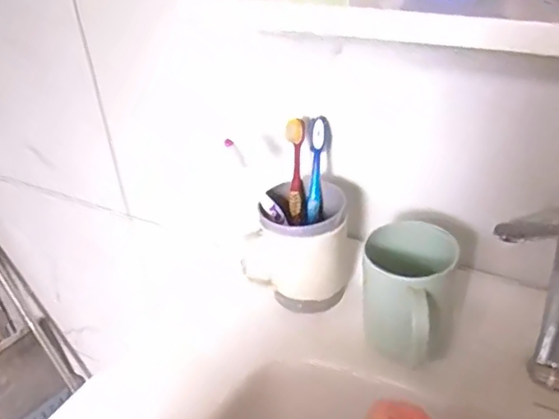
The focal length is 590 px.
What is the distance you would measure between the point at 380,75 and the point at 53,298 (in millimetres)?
826

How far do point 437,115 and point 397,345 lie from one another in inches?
8.50

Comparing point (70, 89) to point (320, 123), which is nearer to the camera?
point (320, 123)

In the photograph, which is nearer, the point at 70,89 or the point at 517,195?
the point at 517,195

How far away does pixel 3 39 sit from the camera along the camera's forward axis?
1.028 metres

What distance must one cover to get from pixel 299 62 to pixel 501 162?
20.8 cm

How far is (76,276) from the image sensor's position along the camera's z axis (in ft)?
3.744

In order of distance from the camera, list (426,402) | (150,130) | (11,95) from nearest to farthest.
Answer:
(426,402) → (150,130) → (11,95)

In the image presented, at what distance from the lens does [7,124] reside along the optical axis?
105.5 cm

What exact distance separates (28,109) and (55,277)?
1.036 feet

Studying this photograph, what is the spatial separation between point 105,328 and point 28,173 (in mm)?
322

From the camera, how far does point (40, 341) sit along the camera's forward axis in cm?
114.1

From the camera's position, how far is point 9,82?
1045 mm

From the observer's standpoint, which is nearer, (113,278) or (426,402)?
(426,402)

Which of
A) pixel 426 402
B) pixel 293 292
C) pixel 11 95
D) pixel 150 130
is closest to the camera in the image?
pixel 426 402

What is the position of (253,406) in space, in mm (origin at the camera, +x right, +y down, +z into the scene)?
(-22, 168, 510)

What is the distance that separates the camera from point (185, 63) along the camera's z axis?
2.300 ft

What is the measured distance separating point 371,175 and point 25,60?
742 millimetres

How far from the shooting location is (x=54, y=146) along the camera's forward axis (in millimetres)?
1105

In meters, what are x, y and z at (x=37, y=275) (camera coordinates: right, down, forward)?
(-0.459, 0.126, 1.131)

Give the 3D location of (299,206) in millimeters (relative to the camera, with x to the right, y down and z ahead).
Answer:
(20, -3, 587)

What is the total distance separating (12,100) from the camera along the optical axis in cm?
105.4

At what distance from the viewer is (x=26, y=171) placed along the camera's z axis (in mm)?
1091
